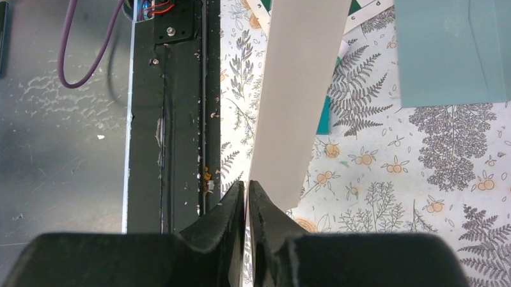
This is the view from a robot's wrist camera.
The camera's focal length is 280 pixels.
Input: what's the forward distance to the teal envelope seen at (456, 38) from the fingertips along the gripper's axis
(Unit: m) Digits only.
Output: 0.249
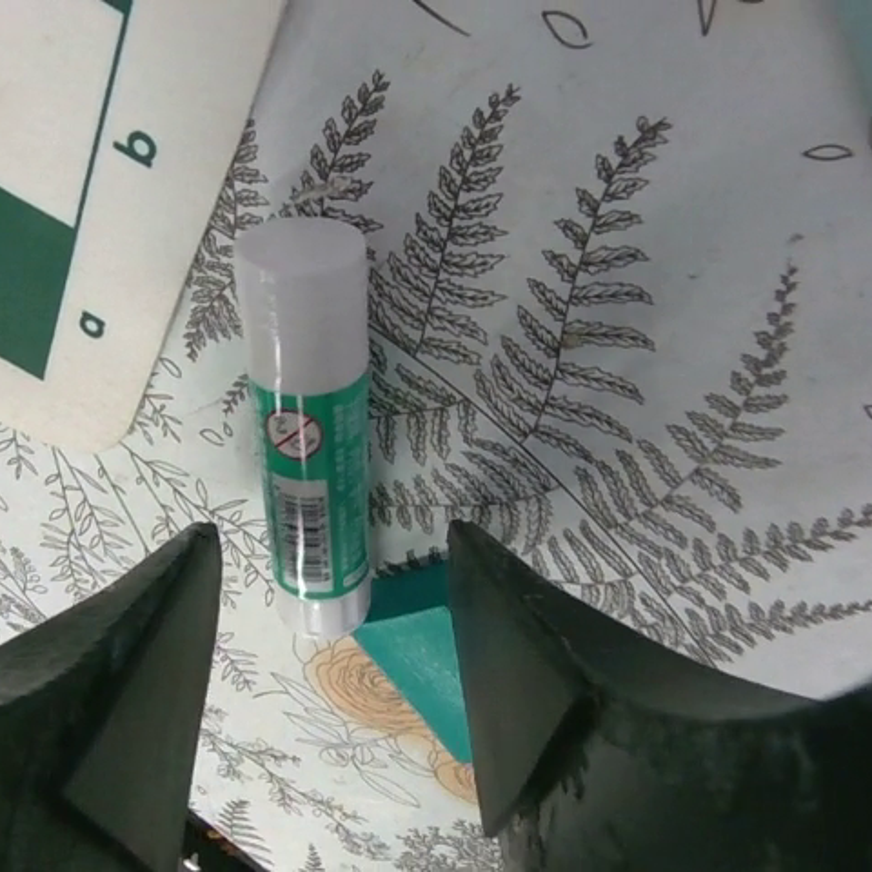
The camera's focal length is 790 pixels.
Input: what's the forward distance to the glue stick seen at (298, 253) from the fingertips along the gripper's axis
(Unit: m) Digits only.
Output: 0.011
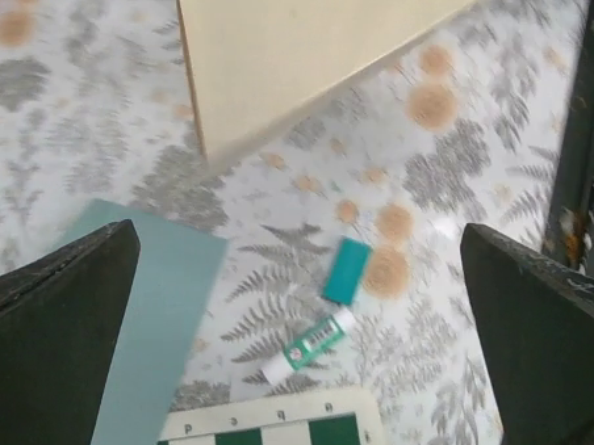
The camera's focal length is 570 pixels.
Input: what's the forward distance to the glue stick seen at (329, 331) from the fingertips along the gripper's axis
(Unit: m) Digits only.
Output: 0.099
